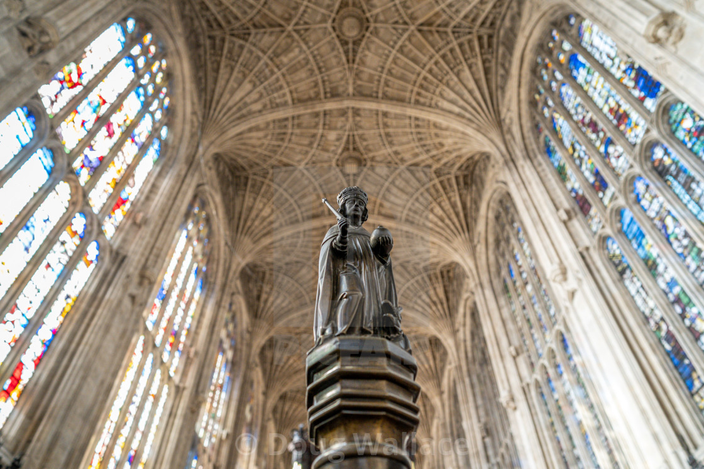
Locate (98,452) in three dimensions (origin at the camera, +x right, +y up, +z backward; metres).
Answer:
(-4.46, -3.84, -8.64)

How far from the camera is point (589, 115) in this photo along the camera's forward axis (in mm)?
10094

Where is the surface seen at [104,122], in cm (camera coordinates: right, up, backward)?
(-475, 215, -941)

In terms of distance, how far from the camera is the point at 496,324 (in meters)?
14.4

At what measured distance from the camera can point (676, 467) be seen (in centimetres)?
690

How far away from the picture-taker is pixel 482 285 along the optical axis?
1599 cm

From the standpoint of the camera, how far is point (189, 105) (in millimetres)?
13398

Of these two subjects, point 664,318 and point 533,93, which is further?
point 533,93

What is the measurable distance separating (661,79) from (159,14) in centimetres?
1053

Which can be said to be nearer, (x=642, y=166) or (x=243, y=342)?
(x=642, y=166)

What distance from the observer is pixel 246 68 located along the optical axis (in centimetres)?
1488

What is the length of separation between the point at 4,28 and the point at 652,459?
10.8m

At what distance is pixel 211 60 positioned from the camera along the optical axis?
1453 centimetres

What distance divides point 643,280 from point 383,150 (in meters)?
10.2

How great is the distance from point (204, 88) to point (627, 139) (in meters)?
11.2

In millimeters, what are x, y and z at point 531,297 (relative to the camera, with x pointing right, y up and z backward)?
(4639, -1633, -12703)

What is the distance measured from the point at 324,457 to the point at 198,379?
38.5 ft

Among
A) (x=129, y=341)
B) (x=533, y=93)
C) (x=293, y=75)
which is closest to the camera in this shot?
(x=129, y=341)

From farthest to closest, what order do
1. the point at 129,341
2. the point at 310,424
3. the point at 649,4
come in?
1. the point at 129,341
2. the point at 649,4
3. the point at 310,424

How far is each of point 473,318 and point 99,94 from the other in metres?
14.2

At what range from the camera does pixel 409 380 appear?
332 centimetres

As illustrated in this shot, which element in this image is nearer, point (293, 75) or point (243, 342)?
point (293, 75)

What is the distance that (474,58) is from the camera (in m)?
14.5
